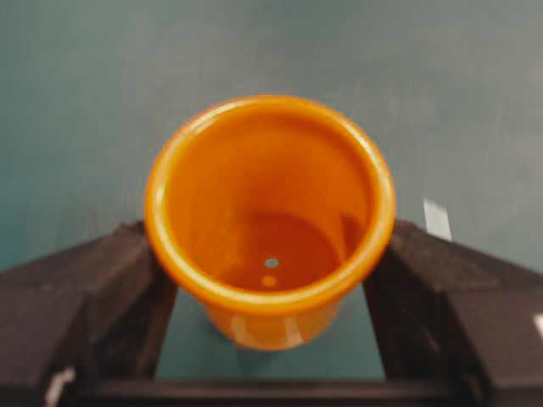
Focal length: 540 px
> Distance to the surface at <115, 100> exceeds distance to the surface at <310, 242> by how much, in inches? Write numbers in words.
Six inches.
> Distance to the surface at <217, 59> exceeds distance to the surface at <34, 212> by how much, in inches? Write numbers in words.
Two inches.
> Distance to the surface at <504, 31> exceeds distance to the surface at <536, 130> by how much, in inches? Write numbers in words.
Two inches.
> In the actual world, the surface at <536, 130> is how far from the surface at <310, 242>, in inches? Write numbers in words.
Eight inches.
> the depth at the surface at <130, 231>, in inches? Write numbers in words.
Five inches.
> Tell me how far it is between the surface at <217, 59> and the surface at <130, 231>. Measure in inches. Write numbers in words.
Nine inches.
